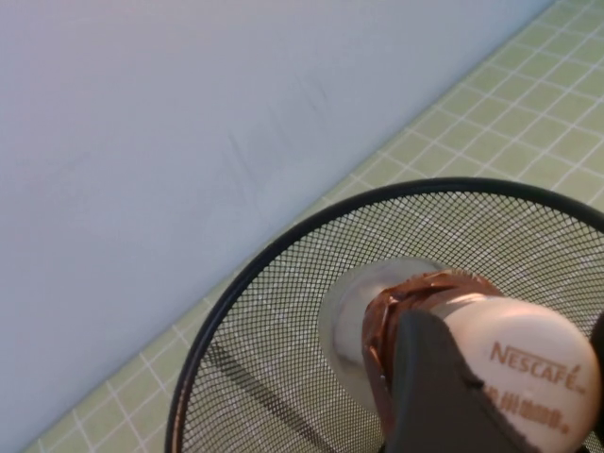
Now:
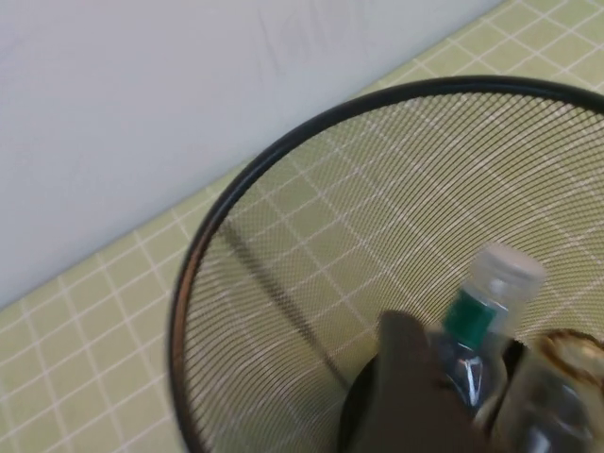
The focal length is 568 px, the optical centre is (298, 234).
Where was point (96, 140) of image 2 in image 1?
[93, 276]
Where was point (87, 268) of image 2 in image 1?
[99, 397]
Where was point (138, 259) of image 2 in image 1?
[146, 380]
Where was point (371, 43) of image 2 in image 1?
[334, 145]
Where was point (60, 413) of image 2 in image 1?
out of view
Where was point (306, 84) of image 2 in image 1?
[280, 191]
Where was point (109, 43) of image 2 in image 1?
[94, 191]
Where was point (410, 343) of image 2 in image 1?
on the gripper
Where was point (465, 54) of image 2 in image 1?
[423, 139]
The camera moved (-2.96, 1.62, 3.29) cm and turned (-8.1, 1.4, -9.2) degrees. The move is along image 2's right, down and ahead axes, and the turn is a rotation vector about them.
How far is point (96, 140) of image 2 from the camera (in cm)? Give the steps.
Same point in image 1: (93, 276)
Lens distortion: small
Without the rotation = (93, 276) rotated by (8.1, -1.4, 9.2) degrees = (79, 161)
Parallax in y = 161 - 140 = 21 px
Pixels from centre = 161 - 234 = -73 px
Depth = (focal length * move down - pixels from centre * move ahead) / parallax = (568 * 1.62 - (-73) * 3.29) / 21 = (920.16 - (-240.17)) / 21 = 1160.33 / 21 = 55.3 cm
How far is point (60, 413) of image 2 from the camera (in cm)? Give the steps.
Same point in image 1: out of view, so can't triangulate
Depth: about 56.7 cm
